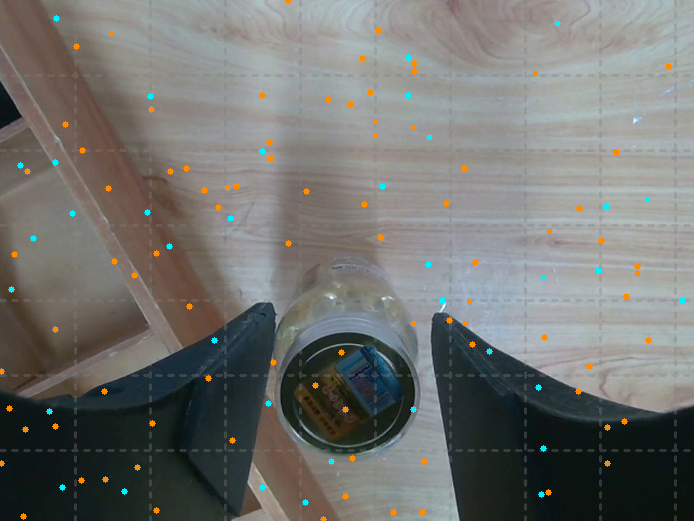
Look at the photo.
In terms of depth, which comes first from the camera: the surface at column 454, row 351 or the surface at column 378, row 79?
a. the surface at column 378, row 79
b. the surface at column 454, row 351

b. the surface at column 454, row 351

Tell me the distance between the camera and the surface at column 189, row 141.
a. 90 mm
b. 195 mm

b. 195 mm

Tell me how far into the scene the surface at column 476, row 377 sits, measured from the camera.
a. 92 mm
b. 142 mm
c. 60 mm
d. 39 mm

a. 92 mm

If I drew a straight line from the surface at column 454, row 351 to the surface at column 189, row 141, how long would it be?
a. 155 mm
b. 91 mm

a. 155 mm

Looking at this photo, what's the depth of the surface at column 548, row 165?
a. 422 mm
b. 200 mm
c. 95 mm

b. 200 mm

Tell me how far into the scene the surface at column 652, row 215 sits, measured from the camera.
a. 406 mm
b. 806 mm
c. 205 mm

c. 205 mm

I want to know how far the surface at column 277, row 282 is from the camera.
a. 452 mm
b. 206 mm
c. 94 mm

b. 206 mm

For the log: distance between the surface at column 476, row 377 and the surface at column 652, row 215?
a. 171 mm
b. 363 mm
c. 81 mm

a. 171 mm

